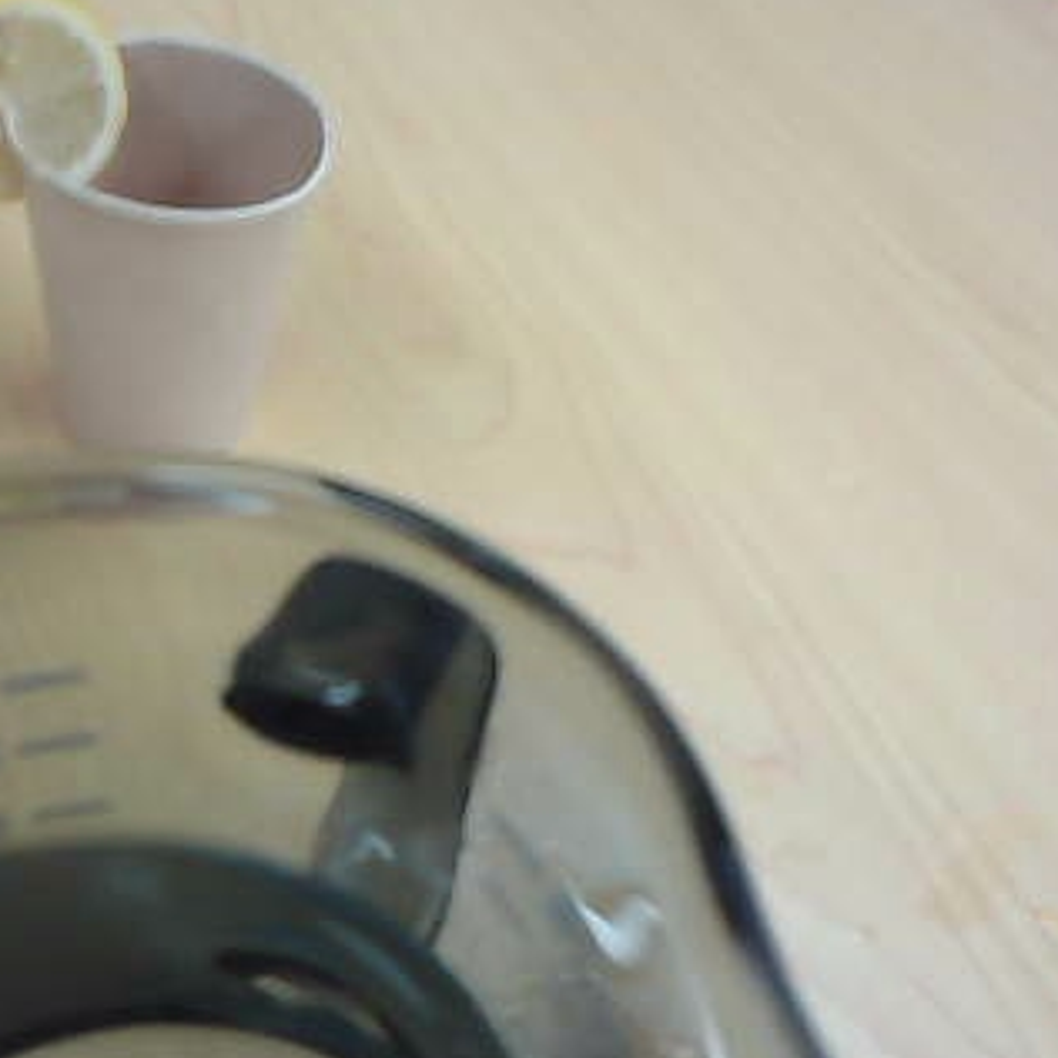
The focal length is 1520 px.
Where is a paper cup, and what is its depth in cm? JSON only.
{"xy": [162, 256], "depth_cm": 34.2}
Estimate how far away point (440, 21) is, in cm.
58.5
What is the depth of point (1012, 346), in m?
0.50
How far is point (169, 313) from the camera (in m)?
0.36
